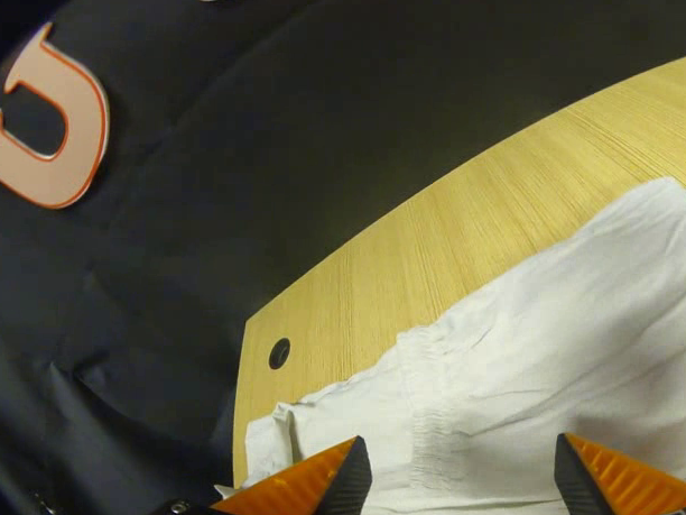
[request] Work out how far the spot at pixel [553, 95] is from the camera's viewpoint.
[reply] 381mm
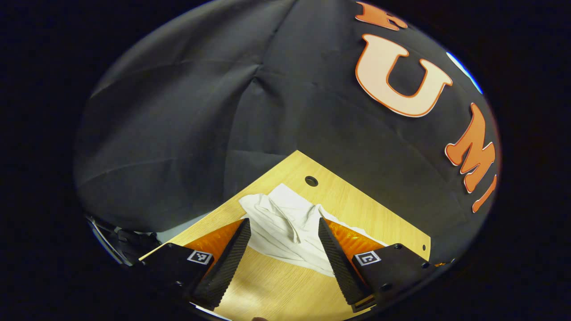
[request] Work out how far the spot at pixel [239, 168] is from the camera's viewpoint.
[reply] 653mm
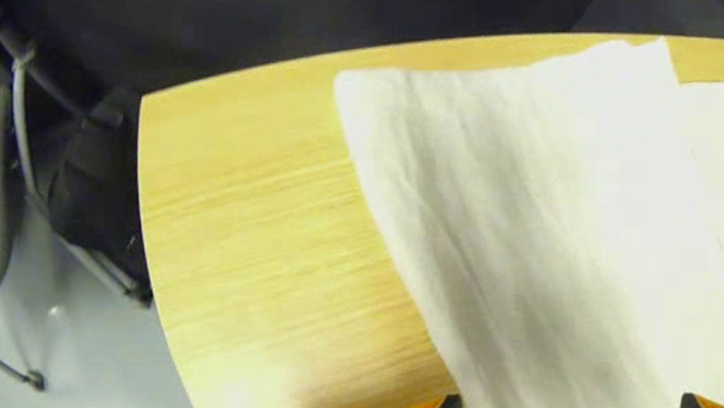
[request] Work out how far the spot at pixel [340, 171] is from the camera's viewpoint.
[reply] 244mm
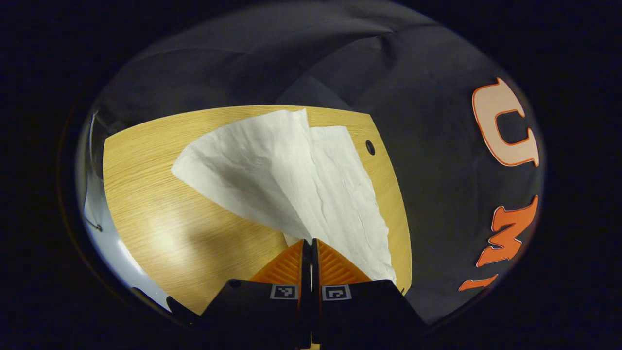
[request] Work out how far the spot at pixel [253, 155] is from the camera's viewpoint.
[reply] 224mm
